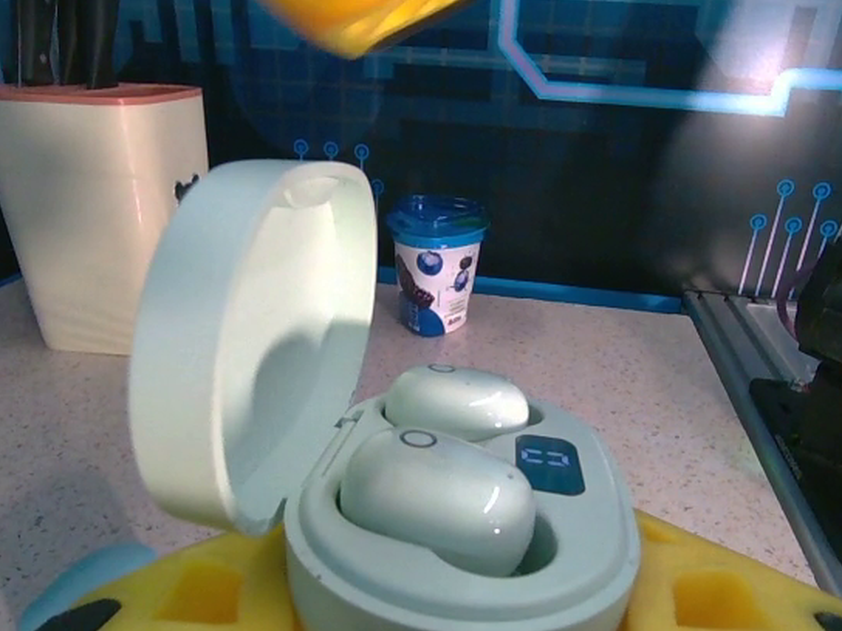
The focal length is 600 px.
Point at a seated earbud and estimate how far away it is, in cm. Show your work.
Location: (426, 487)
Edge pixels: (351, 459), (532, 533)
Apparent size = √((532 − 351)² + (533 − 459)²) = 196 px
Real size ≈ 2.0 cm
Depth = focal length × real size / apparent size = 600 × 2.0 / 196 = 6.1 cm
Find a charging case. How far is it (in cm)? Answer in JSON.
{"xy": [254, 320], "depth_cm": 7.3}
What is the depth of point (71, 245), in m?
0.450
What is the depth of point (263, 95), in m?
0.680
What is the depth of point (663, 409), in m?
0.461
